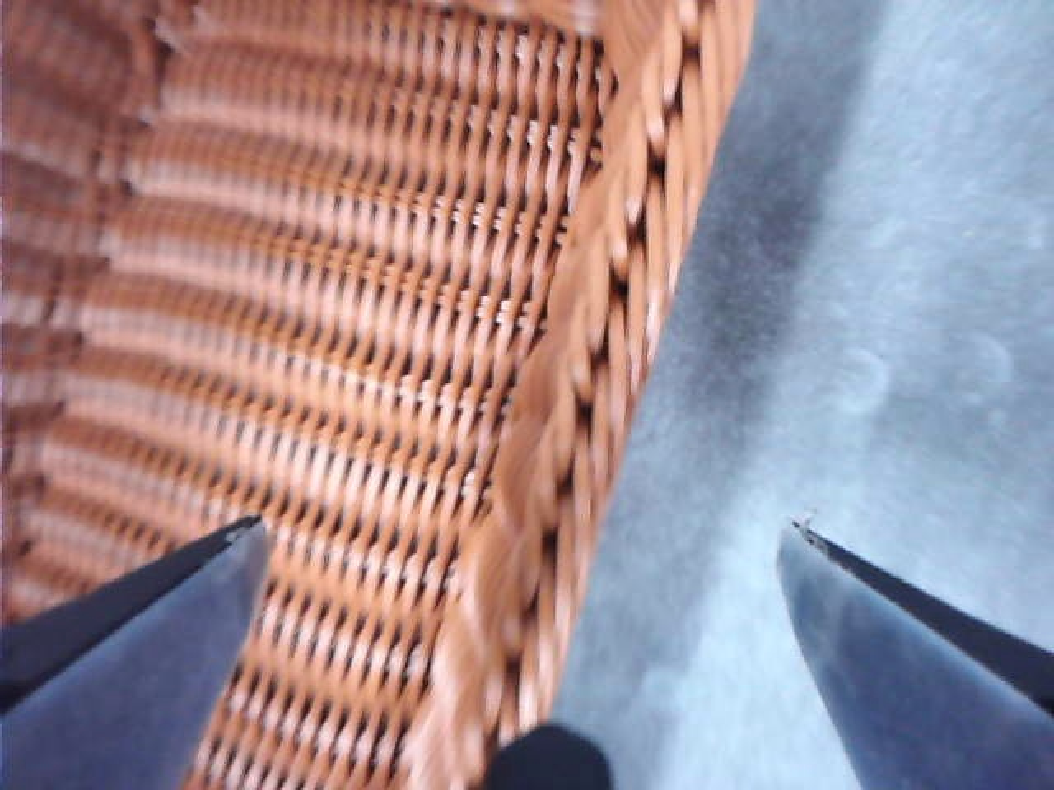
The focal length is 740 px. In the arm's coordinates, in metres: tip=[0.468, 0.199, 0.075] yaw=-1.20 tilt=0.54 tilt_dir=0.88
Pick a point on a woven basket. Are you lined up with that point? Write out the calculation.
Woven basket: at (341, 254)
Where the gripper would land: (539, 535)
Gap right in the image: about -0.067 m
Gap up in the image: about 0.068 m
Image right, in the arm's axes = (cos(yaw), sin(yaw)) = (cos(-1.20), sin(-1.20)) = (0.362, -0.932)
Image up, in the arm's axes = (-sin(yaw), cos(yaw)) = (0.932, 0.362)
Move = gap right * image right + gap up * image up = -0.067 * (0.362, -0.932) + 0.068 * (0.932, 0.362) = (0.039, 0.087) m
New position = tip + move = (0.468, 0.199) + (0.039, 0.087) = (0.507, 0.286) m
Distance to move = sqrt(0.039^2 + 0.087^2) = 0.095 m
Lined up (within 0.02 m)? 0.095 >= 0.02, so no
